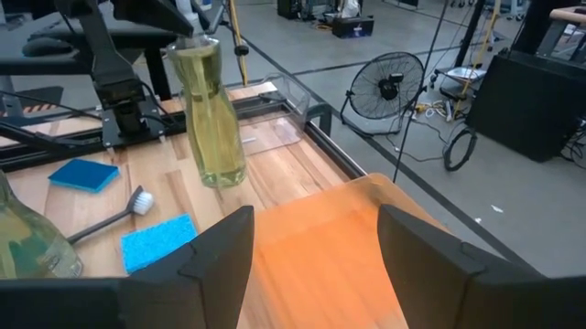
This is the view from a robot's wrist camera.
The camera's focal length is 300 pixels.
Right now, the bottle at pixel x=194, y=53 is 11.5 inches from the gripper tips.
